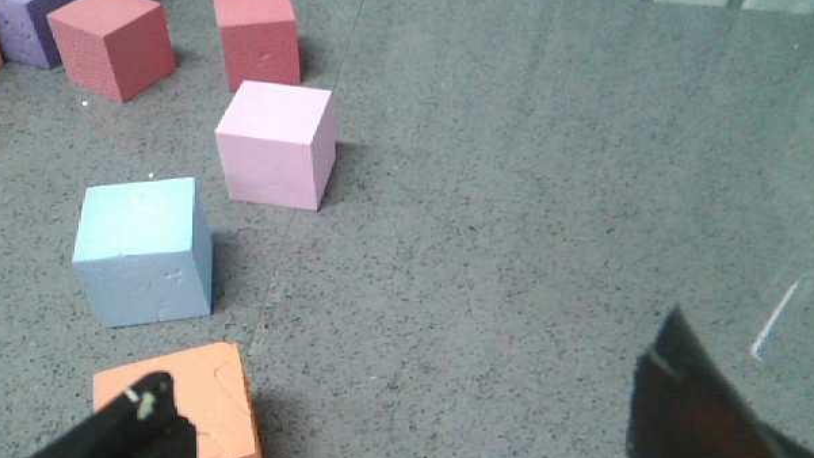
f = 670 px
How big is the sideways gap from the hand to the smoother blue block at (x=145, y=251), and which way? -> For the smoother blue block at (x=145, y=251): 13.6 centimetres to the left.
How much more must the gripper move forward for its fingers to be level with the smoother blue block at (x=145, y=251)? -> That'd be 22.9 centimetres.
